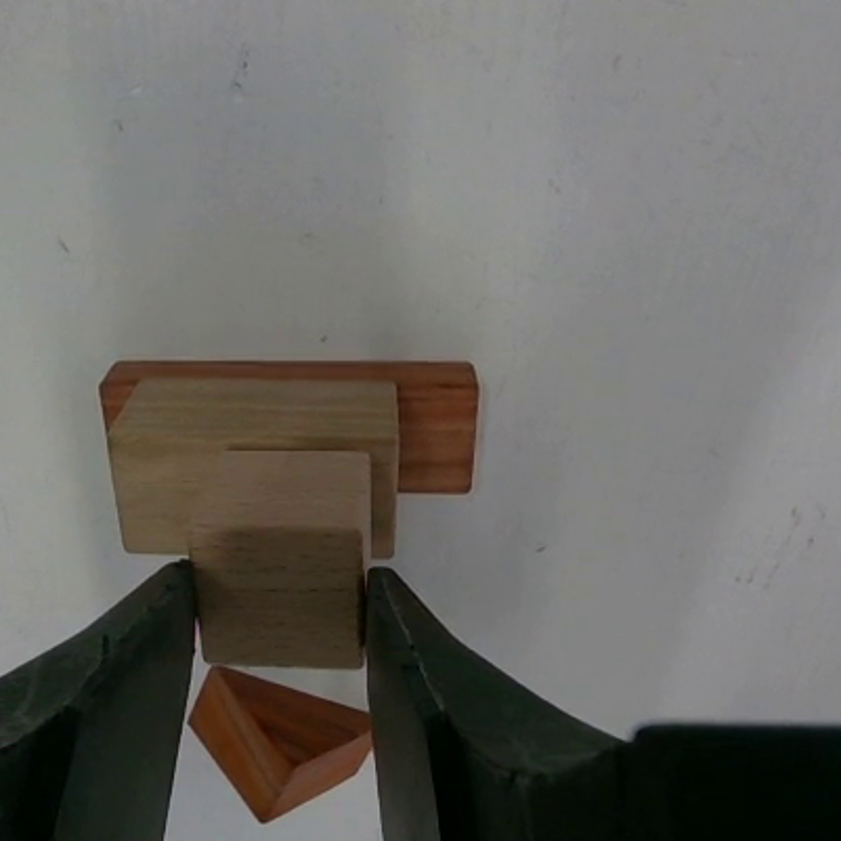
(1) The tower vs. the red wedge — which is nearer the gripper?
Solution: The tower.
